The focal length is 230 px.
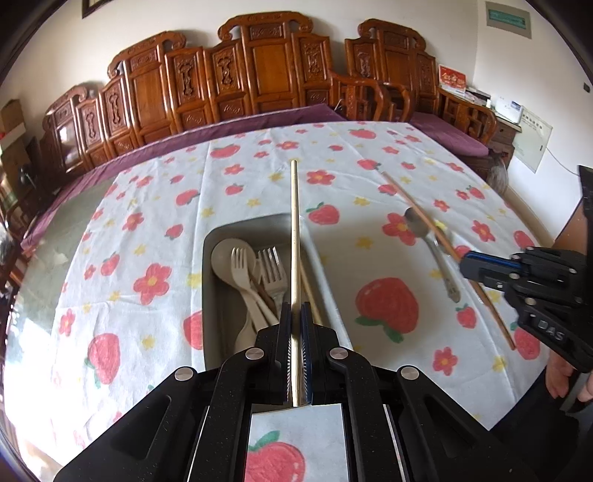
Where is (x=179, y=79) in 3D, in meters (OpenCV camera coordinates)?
(-0.634, -0.941, 0.848)

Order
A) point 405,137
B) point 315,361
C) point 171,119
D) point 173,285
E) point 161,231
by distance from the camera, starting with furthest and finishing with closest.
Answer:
point 171,119 > point 405,137 > point 161,231 > point 173,285 > point 315,361

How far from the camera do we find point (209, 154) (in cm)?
52.3

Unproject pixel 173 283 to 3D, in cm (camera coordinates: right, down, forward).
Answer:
(-16.8, 4.3, 27.8)

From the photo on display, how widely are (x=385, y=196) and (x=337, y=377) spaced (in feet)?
1.20

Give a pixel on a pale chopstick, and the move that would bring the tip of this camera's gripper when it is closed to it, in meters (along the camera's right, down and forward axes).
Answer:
[295,221], offset (-0.001, -0.057, 0.032)

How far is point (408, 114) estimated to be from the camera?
701 mm

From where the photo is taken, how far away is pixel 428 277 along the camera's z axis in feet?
0.87

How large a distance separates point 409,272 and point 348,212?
0.14 metres

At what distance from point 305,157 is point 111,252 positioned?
1.457ft

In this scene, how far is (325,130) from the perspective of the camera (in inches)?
22.90

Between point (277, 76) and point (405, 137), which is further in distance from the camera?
point (277, 76)

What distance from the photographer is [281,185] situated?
1.322 ft

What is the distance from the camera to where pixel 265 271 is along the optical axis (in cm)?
27.0

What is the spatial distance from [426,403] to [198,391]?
7.5 cm

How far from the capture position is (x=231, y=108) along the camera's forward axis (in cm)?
103.0

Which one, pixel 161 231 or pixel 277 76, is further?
pixel 277 76

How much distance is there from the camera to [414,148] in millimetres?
514
